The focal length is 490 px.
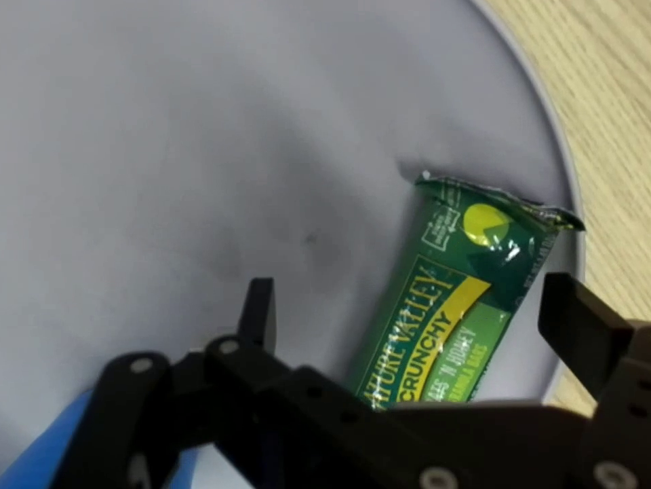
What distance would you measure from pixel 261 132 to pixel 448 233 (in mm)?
72

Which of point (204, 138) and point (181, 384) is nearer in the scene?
point (181, 384)

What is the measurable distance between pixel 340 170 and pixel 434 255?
0.04 meters

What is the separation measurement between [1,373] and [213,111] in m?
0.14

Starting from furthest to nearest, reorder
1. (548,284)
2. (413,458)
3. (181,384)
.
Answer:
(548,284) → (181,384) → (413,458)

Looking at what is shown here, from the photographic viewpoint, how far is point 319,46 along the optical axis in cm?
16.1

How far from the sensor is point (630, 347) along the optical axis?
4.28 inches

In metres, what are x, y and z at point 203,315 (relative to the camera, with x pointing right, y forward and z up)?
(-0.047, 0.190, -0.027)

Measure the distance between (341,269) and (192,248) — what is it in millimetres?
56

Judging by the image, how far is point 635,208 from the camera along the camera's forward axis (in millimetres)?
183

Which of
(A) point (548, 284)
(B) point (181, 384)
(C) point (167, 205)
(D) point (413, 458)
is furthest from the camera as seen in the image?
(C) point (167, 205)

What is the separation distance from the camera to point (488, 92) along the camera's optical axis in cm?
16.1

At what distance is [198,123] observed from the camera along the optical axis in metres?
0.17

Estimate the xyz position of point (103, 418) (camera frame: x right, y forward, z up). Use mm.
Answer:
(-40, 89, -31)

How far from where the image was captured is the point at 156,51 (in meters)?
0.16

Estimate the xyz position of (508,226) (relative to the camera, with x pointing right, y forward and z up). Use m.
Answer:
(0.058, 0.157, 0.006)

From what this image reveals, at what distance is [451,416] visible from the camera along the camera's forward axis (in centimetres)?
9.1

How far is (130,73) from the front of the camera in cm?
16.3

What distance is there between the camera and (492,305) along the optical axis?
16.3cm

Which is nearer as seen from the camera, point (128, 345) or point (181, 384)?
point (181, 384)

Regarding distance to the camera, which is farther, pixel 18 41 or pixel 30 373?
pixel 30 373

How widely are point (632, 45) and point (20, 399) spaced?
0.26m

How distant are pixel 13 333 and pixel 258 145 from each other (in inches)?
4.79
